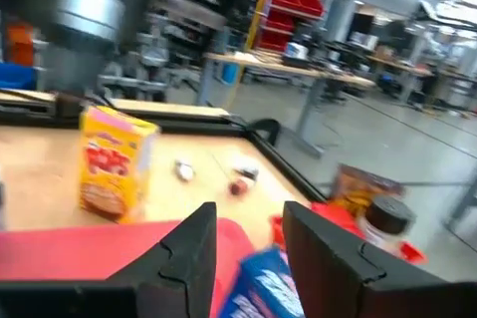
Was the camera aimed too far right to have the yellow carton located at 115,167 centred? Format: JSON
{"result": "yes"}
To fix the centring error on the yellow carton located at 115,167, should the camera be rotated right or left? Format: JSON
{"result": "left"}
